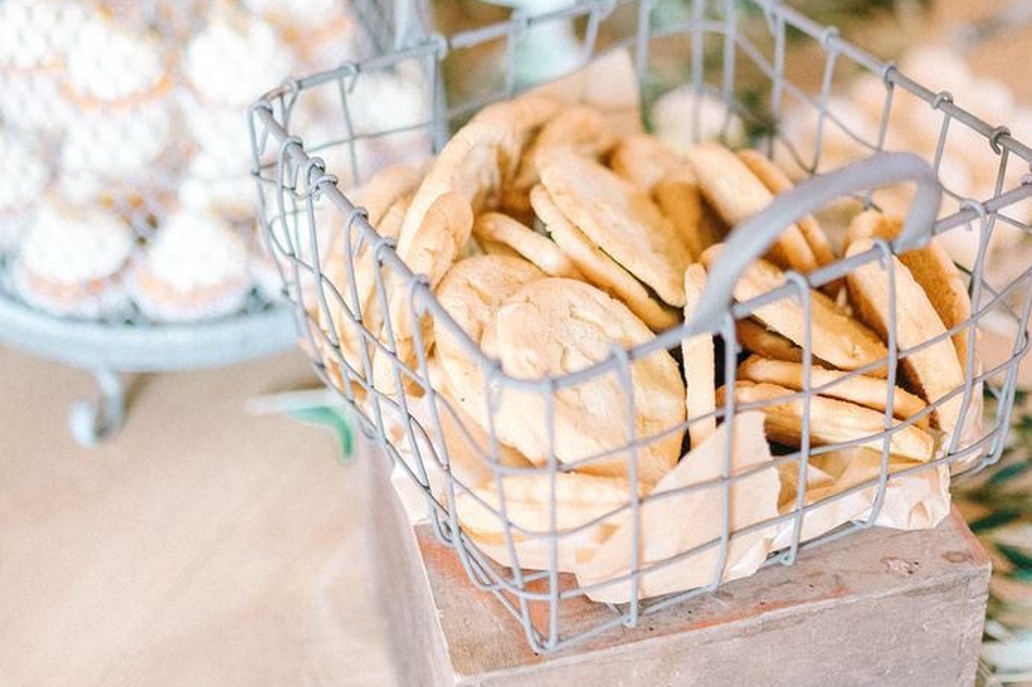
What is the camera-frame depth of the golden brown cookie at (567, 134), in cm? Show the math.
Edge pixels: (516, 178), (617, 131)
Physical span across the view ≈ 4.8 cm
Apparent span = √((617 − 516)² + (178 − 131)²) = 111 px
Focal length ≈ 1280 px
Distance from the camera = focal length × physical span ÷ apparent span = 1280 × 4.8 ÷ 111 = 55.4 cm
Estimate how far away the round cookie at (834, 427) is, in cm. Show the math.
Edge pixels: (737, 401), (934, 449)
Physical span across the view ≈ 6.8 cm
Apparent span = √((934 − 737)² + (449 − 401)²) = 203 px
Distance from the camera = focal length × physical span ÷ apparent span = 1280 × 6.8 ÷ 203 = 42.9 cm
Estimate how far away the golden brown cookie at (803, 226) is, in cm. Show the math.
Edge pixels: (753, 150), (817, 267)
Physical span across the view ≈ 5.4 cm
Apparent span = √((817 − 753)² + (267 − 150)²) = 133 px
Distance from the camera = focal length × physical span ÷ apparent span = 1280 × 5.4 ÷ 133 = 52.0 cm
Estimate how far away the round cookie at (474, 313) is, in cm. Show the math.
Edge pixels: (512, 256), (455, 404)
Physical span across the view ≈ 5.5 cm
Apparent span = √((512 − 455)² + (404 − 256)²) = 159 px
Distance from the camera = focal length × physical span ÷ apparent span = 1280 × 5.5 ÷ 159 = 44.3 cm
